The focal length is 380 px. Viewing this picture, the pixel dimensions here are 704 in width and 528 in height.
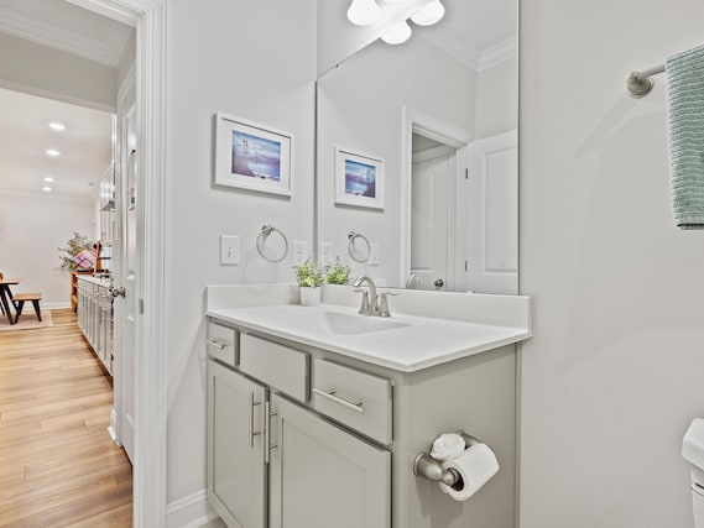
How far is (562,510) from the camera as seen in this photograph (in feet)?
3.50

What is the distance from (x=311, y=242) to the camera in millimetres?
1983

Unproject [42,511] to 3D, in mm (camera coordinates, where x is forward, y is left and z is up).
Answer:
(1600, 1333, -1066)

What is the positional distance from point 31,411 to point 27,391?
53 cm

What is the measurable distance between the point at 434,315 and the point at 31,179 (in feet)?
28.5

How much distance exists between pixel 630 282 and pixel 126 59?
8.78 ft

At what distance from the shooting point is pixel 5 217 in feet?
25.5

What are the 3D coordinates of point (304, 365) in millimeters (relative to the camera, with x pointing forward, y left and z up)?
(1029, 129, -278)

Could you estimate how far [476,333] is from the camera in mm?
1100

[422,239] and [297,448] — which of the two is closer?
[297,448]

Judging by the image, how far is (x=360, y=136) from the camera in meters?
1.80

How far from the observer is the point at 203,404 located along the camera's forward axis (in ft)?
5.19

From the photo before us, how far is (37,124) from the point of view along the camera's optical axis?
13.7 feet

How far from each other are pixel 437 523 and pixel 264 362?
2.12ft

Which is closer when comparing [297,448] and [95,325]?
[297,448]

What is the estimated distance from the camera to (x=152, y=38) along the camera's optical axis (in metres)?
1.47

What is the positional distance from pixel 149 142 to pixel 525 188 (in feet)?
4.52

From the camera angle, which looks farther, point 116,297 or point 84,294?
point 84,294

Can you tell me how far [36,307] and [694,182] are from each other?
8279mm

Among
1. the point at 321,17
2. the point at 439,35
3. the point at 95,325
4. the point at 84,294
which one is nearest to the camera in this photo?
the point at 439,35

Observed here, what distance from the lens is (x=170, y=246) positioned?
1.50 meters

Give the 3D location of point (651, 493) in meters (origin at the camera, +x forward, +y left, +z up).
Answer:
(0.92, -0.72, -0.55)

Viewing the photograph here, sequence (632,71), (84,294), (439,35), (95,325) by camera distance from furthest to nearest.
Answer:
(84,294) → (95,325) → (439,35) → (632,71)
